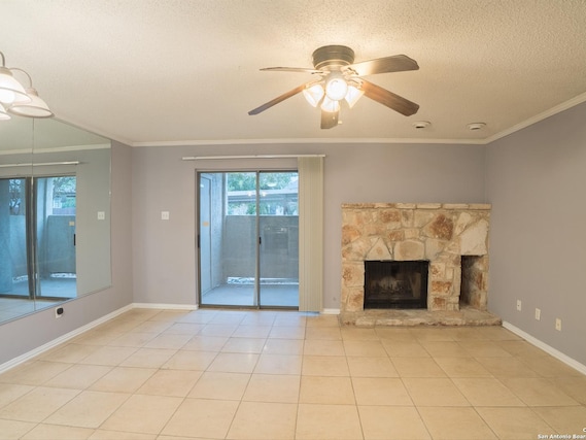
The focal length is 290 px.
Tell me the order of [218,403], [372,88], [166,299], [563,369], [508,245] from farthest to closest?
1. [166,299]
2. [508,245]
3. [563,369]
4. [218,403]
5. [372,88]

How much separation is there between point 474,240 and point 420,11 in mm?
3184

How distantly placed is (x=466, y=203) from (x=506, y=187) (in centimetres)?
52

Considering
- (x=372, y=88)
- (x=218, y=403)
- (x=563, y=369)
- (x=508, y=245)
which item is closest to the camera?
(x=372, y=88)

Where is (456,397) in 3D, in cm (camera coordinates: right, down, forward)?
(128, 138, 224)

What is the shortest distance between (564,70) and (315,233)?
9.39 feet

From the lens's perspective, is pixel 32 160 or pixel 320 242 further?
pixel 320 242

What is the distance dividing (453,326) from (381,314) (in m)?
0.88

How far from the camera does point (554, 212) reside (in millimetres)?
2841

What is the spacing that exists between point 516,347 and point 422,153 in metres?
2.56

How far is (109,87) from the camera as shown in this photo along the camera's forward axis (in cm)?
244

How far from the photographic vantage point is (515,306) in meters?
3.38

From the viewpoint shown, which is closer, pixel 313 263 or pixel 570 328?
pixel 570 328

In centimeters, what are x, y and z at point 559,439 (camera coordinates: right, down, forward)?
(171, 140, 183)

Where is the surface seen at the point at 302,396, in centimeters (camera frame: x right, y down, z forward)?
(7, 138, 227)

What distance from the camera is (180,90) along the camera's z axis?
8.17 ft

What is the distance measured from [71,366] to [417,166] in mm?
4565

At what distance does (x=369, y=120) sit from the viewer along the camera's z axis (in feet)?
10.6

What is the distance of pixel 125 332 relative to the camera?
3.50 meters

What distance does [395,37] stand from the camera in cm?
174

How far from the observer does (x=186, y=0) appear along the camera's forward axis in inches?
57.9

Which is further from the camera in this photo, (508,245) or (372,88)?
(508,245)

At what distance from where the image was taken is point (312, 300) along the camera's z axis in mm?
4067
